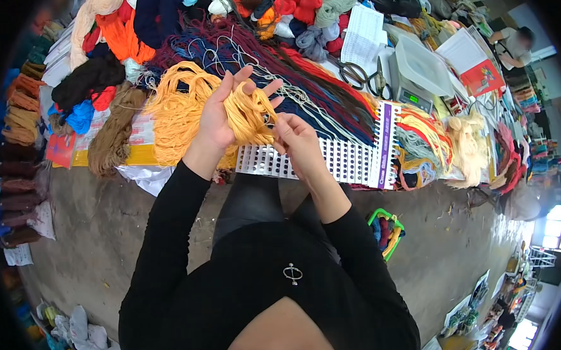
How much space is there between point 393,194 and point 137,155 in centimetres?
150.9

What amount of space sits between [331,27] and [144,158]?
68.1 cm

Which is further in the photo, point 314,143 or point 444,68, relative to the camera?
point 444,68

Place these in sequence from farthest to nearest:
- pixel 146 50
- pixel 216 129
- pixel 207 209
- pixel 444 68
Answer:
pixel 207 209 > pixel 444 68 > pixel 146 50 > pixel 216 129

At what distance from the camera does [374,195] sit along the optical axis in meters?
1.229

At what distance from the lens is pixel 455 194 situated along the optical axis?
1.491 meters

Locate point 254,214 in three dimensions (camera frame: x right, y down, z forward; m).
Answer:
(-0.080, 0.120, 0.581)

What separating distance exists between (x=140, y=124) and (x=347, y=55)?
71.7 cm

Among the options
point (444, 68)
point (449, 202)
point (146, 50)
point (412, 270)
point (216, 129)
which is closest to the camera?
point (216, 129)

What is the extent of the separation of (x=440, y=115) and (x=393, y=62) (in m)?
0.338

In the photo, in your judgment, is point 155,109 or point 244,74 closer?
point 244,74

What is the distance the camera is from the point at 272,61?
0.473m

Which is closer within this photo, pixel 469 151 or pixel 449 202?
pixel 469 151

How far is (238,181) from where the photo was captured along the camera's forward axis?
24.10 inches

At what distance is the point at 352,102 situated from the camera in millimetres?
463

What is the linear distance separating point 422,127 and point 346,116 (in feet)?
0.893

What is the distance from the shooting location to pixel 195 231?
109.5 cm

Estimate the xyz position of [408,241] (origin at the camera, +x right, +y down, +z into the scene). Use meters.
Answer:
(1.087, 0.558, 1.325)

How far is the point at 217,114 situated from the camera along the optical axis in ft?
0.935

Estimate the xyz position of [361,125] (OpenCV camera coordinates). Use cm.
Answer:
(21.3, -13.1, 46.9)

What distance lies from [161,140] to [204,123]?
0.832ft

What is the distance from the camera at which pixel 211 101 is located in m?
0.276

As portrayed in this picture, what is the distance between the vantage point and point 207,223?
111.1 cm
